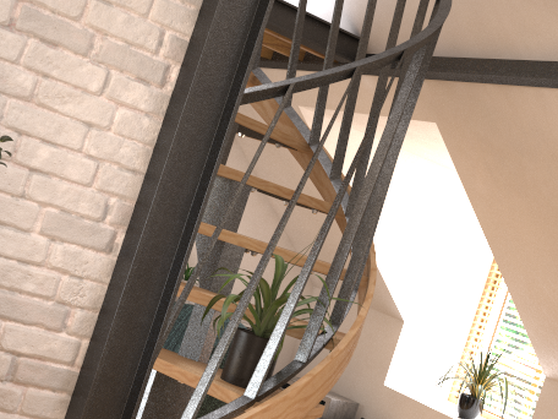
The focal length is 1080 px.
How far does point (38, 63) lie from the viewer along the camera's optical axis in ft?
8.41

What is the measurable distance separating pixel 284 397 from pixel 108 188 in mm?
938

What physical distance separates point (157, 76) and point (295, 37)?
86.4 inches

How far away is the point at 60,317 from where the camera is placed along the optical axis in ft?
8.75

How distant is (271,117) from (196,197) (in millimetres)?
2199

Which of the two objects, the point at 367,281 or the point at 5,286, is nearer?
the point at 5,286

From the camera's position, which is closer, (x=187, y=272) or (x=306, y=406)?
(x=306, y=406)

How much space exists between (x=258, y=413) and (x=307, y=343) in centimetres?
35

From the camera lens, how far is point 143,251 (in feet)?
8.87

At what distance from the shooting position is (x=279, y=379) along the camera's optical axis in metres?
3.32

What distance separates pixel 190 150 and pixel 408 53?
3.38ft

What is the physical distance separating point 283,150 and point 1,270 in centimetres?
499

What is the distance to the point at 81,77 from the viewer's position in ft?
8.58

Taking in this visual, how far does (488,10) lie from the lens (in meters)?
4.71

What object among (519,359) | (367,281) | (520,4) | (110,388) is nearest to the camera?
(110,388)

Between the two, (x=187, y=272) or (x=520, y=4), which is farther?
(x=187, y=272)

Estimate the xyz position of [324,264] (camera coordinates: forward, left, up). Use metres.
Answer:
(3.98, -0.17, -0.20)

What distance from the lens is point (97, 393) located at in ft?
8.85

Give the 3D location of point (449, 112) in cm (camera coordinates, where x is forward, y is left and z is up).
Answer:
(545, -86, 49)

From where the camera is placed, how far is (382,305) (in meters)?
7.68

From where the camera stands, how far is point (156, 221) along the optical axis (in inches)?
107

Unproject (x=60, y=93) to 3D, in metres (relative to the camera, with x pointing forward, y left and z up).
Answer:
(2.60, 0.51, 0.27)

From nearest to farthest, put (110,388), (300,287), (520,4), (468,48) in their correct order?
(110,388), (300,287), (520,4), (468,48)
